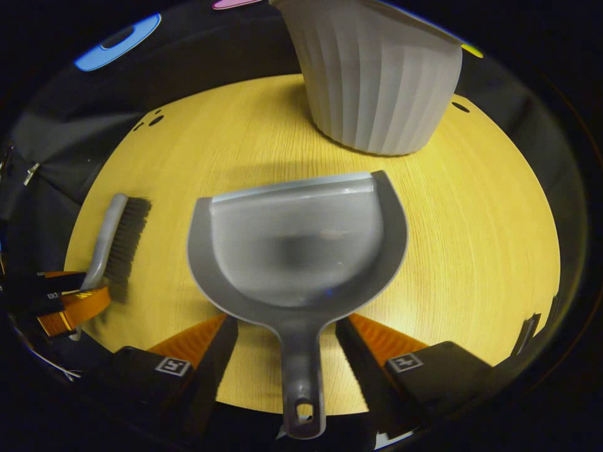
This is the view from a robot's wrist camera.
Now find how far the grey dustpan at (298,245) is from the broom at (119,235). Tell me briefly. Roughly 237 millimetres in a straight line.
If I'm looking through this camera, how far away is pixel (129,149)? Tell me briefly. It's roughly 311 millimetres from the lens.
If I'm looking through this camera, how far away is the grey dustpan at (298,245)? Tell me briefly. Around 183 millimetres.
